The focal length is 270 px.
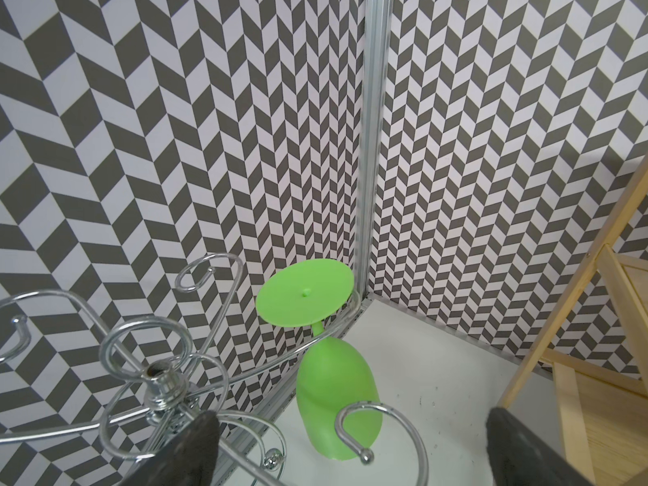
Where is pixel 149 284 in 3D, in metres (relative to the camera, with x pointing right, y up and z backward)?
(-0.186, -0.043, -0.301)

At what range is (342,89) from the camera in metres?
0.46

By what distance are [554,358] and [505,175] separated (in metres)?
0.26

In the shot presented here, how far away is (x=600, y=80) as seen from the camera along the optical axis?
1.073 feet

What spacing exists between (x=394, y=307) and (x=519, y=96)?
0.45 metres

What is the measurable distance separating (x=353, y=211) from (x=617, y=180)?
0.41 metres

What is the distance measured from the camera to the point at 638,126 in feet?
1.05

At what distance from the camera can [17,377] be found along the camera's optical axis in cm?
23.3

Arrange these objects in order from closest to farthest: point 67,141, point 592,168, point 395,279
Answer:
1. point 67,141
2. point 592,168
3. point 395,279

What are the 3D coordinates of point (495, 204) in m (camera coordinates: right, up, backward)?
(0.288, 0.060, -0.443)

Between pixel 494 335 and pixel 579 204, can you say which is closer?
pixel 579 204

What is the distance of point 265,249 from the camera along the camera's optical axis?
425 mm

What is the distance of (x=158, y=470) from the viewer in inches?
2.58

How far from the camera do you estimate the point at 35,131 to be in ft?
0.69

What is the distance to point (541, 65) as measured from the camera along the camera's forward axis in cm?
35.6

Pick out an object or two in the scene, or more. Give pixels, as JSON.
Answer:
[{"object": "green goblet", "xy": [333, 379]}, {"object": "chrome wire stand", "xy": [162, 379]}]

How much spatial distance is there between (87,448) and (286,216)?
346 millimetres
